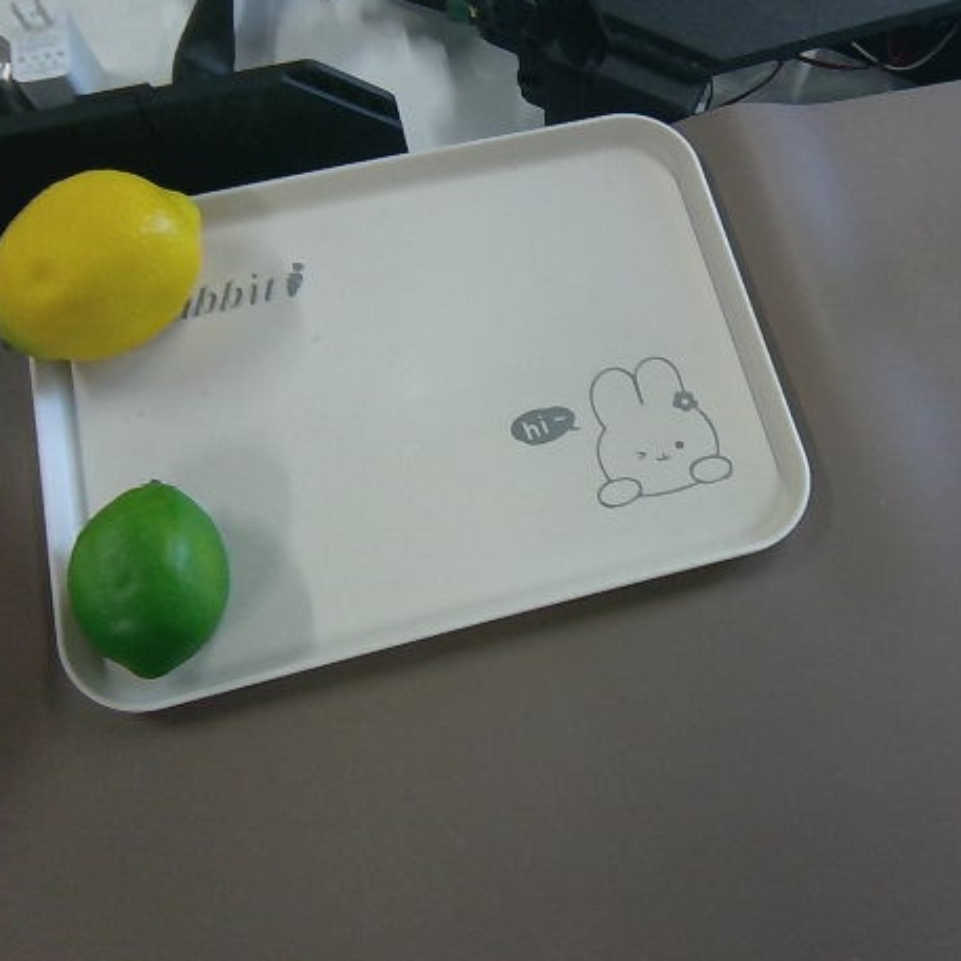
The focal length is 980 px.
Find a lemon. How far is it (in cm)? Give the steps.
Position in the image: (97, 261)
Edges: (95, 171), (95, 358)
Size in the image = 358 - 171 = 187 px
True size: about 7.6 cm
Depth = focal length * true size / size in the image = 980 * 7.6 / 187 = 39.8 cm
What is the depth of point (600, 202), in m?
0.465
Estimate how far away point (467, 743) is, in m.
0.380
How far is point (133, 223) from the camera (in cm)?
38.9
